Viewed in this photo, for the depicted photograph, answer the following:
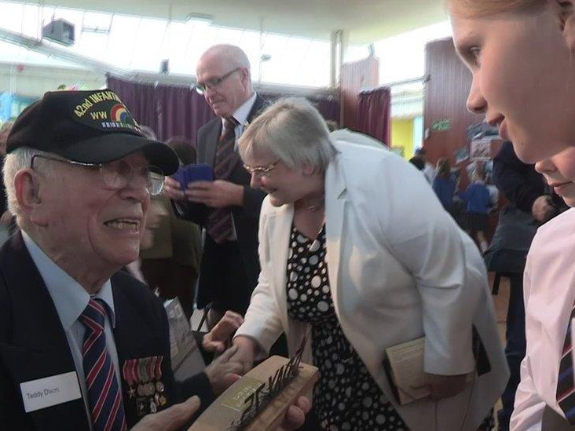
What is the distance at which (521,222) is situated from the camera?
9.44ft

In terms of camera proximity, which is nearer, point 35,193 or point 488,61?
point 488,61

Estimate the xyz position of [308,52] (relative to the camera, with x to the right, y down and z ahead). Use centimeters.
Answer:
(39, -304, 1121)

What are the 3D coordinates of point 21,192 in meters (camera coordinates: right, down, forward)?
(-0.54, -0.05, 1.20)

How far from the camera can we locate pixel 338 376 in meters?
2.04

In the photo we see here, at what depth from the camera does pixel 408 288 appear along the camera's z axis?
1.91m

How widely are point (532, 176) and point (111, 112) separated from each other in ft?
6.70

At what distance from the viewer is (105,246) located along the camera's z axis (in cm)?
124

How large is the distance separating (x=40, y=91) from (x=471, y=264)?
30.1ft

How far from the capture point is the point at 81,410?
3.63ft

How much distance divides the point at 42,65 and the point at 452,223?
9037mm

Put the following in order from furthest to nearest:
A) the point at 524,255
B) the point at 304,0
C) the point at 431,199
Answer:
1. the point at 304,0
2. the point at 524,255
3. the point at 431,199

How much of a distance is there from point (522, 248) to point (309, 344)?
4.40ft

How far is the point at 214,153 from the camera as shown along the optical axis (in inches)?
109

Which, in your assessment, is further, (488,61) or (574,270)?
(574,270)

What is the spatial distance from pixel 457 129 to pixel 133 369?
329 inches

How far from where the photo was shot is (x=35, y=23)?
826 centimetres

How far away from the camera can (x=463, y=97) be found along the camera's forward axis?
28.7ft

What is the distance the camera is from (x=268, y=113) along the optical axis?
79.3 inches

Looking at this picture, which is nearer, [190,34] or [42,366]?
[42,366]

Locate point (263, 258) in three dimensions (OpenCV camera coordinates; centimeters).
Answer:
(-9, 16, 218)

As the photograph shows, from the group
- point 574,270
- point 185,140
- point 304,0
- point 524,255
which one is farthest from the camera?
point 304,0

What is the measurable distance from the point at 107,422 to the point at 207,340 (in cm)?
78
